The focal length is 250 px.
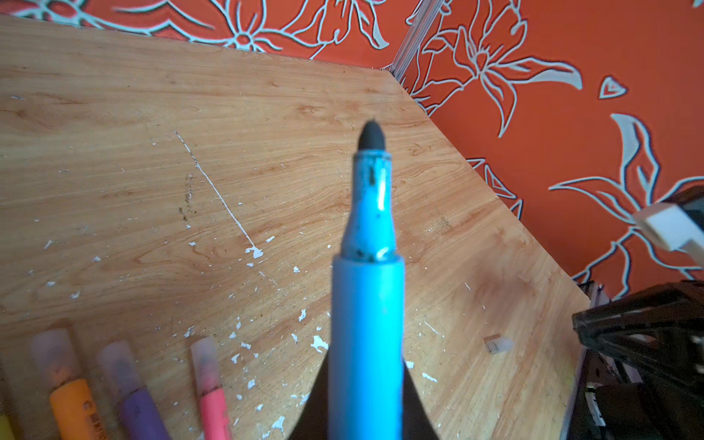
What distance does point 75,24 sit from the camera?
33.2 cm

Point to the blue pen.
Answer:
[366, 304]

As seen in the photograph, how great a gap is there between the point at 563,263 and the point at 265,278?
68.3cm

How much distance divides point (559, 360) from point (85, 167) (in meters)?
0.622

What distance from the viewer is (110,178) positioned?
0.774 ft

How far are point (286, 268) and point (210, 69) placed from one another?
0.327 meters

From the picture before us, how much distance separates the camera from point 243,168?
30.9cm

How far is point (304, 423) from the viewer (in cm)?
6.8

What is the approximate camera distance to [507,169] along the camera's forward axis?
2.072 ft

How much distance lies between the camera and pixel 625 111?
465mm

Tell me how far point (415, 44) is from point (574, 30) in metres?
0.368

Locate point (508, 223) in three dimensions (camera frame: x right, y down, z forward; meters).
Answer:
(0.320, 0.024, 0.529)

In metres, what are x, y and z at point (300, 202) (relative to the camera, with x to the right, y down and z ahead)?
(-0.074, -0.011, 0.319)

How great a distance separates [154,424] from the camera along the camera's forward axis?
0.159m

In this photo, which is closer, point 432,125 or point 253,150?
point 253,150

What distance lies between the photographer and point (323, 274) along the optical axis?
0.914ft

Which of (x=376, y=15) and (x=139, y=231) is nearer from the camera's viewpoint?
(x=139, y=231)

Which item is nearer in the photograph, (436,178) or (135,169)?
(135,169)
